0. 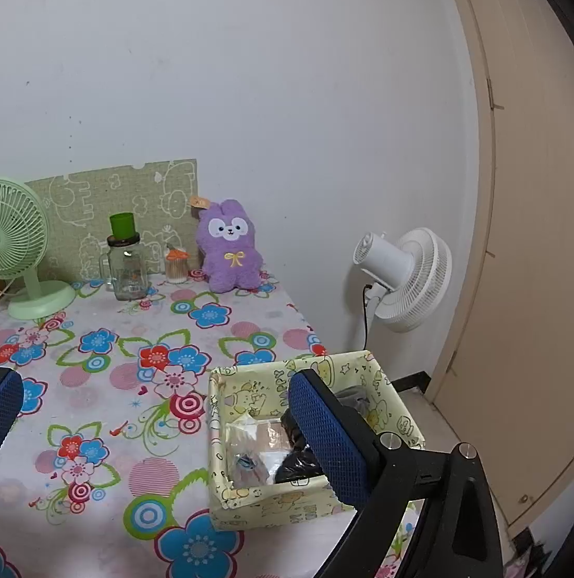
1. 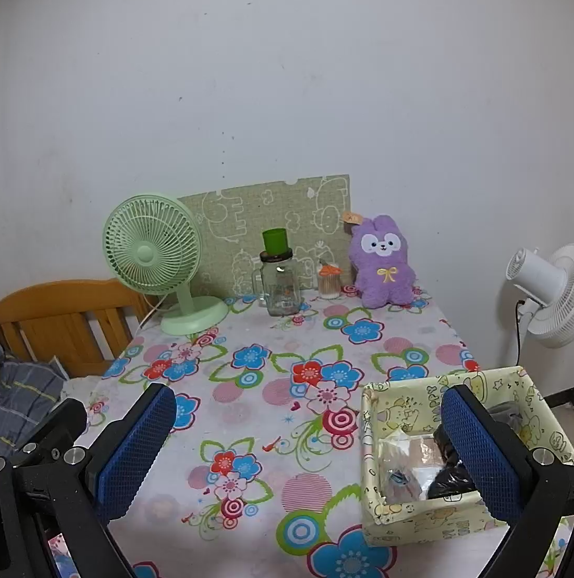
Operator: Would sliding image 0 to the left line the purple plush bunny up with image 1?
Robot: No
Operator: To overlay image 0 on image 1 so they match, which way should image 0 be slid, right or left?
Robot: Right
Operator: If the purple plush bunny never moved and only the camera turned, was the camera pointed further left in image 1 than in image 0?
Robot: Yes
